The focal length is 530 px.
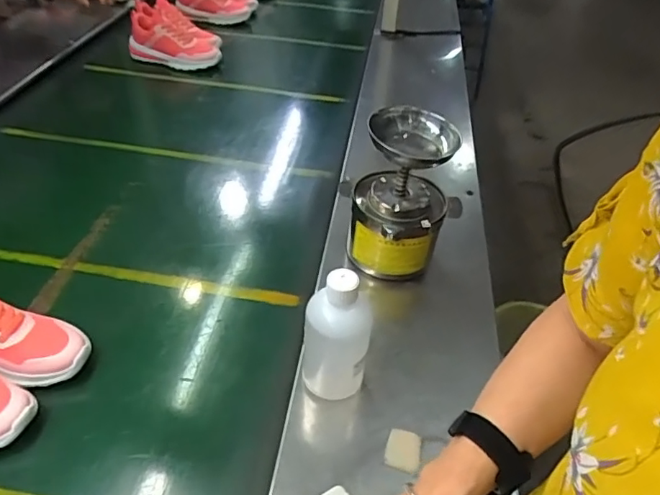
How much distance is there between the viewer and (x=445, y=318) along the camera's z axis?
0.798 metres

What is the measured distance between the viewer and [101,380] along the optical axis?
2.247ft

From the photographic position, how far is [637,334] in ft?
0.905

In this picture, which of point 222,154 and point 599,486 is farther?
point 222,154

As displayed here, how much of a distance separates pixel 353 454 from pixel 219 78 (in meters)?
1.264

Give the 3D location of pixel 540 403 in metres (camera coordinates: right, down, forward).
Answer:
(0.166, 0.123, 0.418)

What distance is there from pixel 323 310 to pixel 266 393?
18.0cm

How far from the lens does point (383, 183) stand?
0.826 metres

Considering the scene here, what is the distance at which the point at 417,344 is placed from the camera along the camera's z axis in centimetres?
75.7

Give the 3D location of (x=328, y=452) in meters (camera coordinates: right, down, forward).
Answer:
(-0.002, 0.236, 0.606)

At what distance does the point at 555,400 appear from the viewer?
416 mm

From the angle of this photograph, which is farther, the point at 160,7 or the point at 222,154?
the point at 160,7

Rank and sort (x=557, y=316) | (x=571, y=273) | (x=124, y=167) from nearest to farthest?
(x=571, y=273)
(x=557, y=316)
(x=124, y=167)

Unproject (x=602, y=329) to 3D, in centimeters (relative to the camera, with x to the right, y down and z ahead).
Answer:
(18.9, 5.6, 36.5)

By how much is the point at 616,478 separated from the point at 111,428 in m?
0.571

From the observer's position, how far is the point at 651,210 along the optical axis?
0.966ft

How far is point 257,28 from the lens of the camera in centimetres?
243.8

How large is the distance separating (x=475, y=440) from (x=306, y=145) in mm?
920

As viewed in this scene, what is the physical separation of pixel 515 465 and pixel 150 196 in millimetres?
807

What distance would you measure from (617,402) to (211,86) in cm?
143.5

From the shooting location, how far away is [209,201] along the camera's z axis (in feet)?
3.357

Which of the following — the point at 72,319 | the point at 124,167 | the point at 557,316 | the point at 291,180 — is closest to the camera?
the point at 557,316
